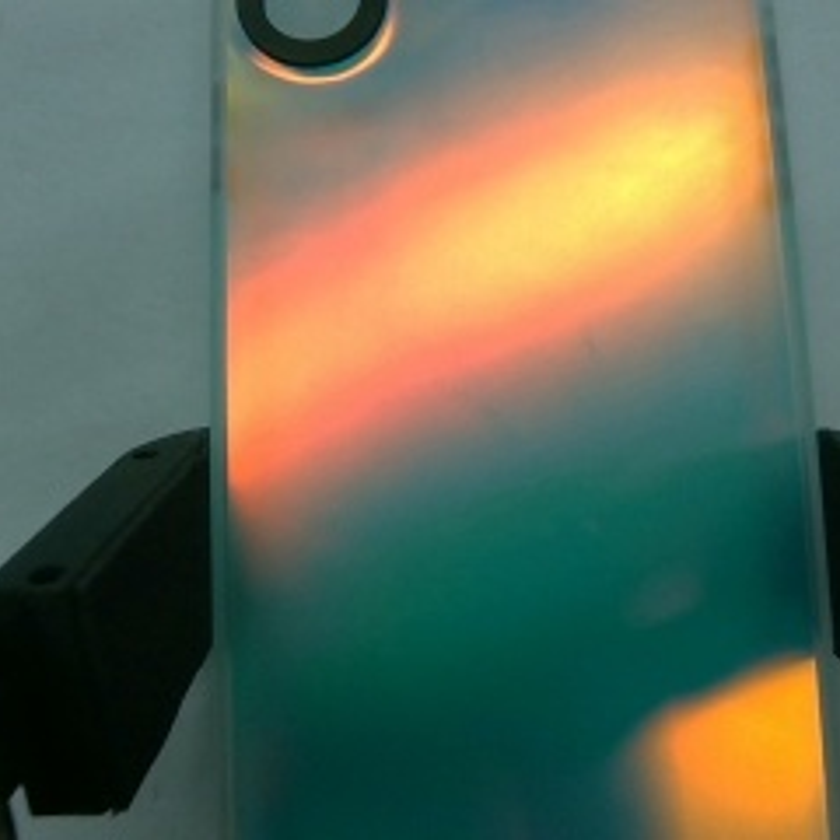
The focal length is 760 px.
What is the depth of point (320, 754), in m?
0.084
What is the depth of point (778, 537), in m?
0.087
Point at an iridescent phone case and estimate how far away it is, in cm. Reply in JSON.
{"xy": [516, 491], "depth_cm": 8.8}
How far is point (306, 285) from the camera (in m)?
0.091
